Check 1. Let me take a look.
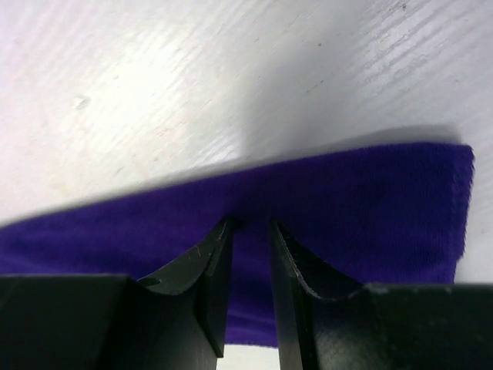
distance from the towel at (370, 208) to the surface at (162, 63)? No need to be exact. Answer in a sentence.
A straight line from the towel at (370, 208) to the surface at (162, 63) would be 10 centimetres long.
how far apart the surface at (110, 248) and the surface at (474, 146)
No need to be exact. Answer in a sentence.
Measured in 3D, the distance from the surface at (110, 248) to the surface at (474, 146) is 19 centimetres.
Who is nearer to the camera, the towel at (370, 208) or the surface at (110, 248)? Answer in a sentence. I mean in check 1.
Of the towel at (370, 208) and the surface at (110, 248), nearest the camera position is the towel at (370, 208).
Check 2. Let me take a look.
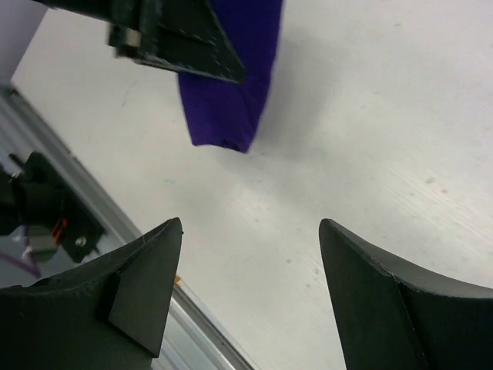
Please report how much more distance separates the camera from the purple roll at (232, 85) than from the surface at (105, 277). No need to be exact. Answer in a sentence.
With the surface at (105, 277) set to zero depth, the purple roll at (232, 85) sits at 16 centimetres.
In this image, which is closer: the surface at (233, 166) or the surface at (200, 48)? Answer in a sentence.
Comparing the surface at (233, 166) with the surface at (200, 48), the nearer to the camera is the surface at (200, 48).
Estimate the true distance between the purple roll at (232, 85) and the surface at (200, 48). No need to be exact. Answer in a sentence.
Going straight from the purple roll at (232, 85) to the surface at (200, 48) covers 4 centimetres.
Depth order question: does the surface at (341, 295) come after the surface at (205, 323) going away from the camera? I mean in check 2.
No
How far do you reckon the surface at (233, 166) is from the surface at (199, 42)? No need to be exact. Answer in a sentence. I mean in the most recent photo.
A straight line from the surface at (233, 166) to the surface at (199, 42) would be 16 centimetres long.
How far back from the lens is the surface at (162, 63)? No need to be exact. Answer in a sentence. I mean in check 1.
The surface at (162, 63) is at a depth of 11 centimetres.
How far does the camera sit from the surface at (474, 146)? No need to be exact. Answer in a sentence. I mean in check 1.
Relative to the camera, the surface at (474, 146) sits at a depth of 11 centimetres.
